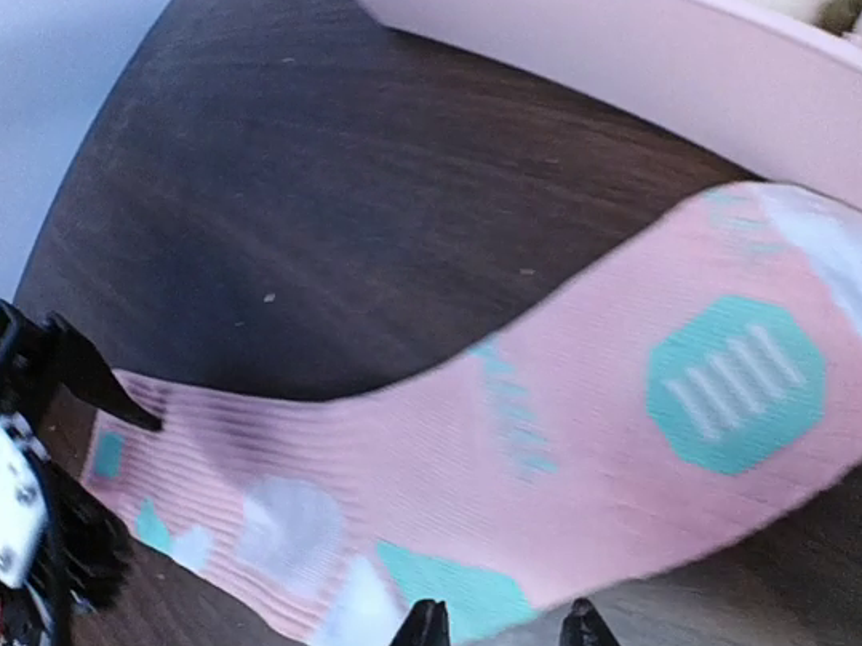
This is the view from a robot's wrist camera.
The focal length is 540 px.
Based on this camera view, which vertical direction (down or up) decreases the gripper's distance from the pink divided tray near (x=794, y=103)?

Up

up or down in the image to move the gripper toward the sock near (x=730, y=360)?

Up

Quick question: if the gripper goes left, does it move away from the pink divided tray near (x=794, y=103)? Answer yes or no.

Yes

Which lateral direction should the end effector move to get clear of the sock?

Left

